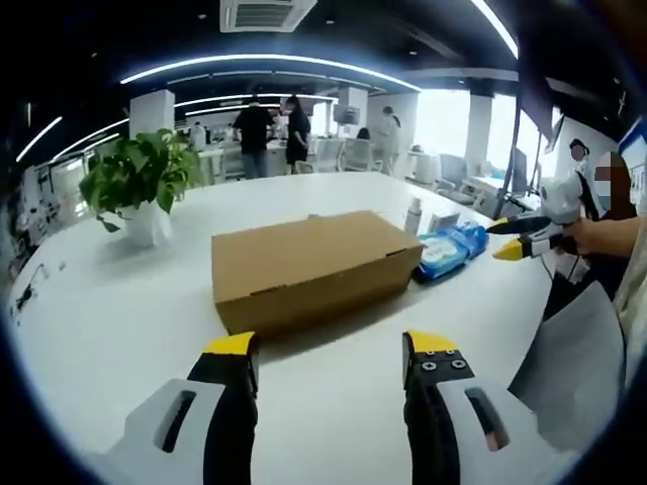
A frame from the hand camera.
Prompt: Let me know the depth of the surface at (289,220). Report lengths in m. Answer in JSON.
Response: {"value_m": 0.581}

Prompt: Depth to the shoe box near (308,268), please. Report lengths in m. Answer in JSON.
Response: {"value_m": 0.247}

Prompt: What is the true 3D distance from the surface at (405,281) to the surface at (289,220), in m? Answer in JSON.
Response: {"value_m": 0.363}

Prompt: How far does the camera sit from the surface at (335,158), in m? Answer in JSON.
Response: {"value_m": 2.722}

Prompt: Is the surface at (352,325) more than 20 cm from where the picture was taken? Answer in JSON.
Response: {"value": true}

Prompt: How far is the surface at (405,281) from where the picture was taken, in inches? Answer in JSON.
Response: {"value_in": 13.3}

